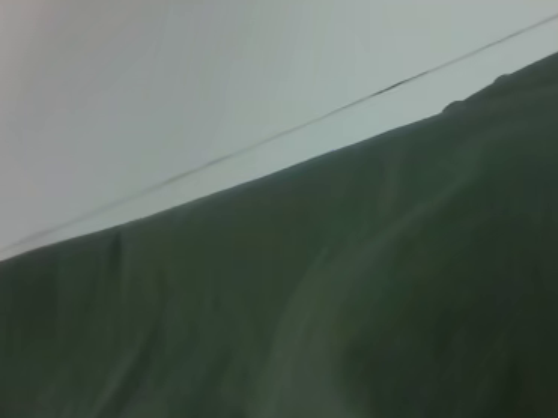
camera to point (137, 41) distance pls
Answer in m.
0.668 metres
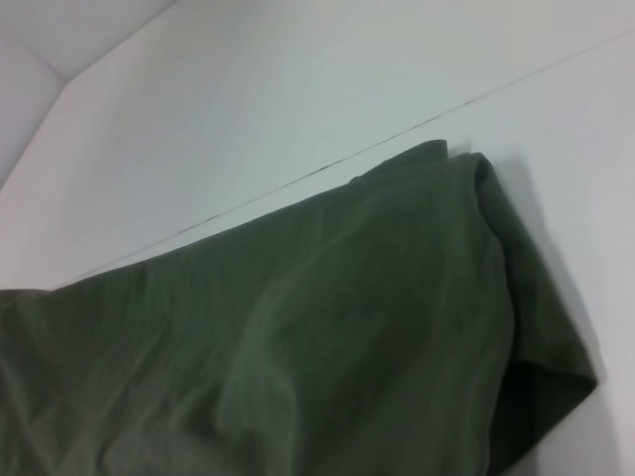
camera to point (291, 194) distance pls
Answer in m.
0.440 metres
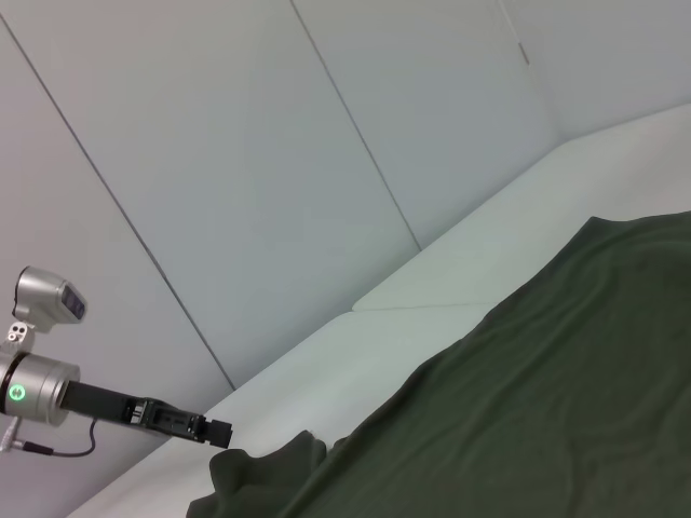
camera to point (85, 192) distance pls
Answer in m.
0.910 metres
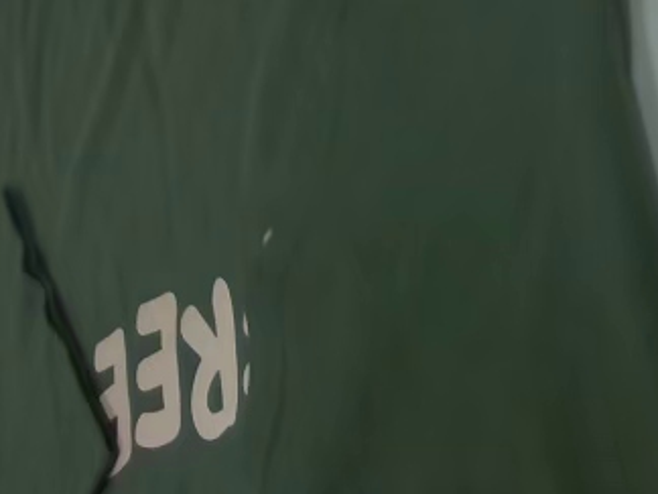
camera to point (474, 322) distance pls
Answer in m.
0.302 metres
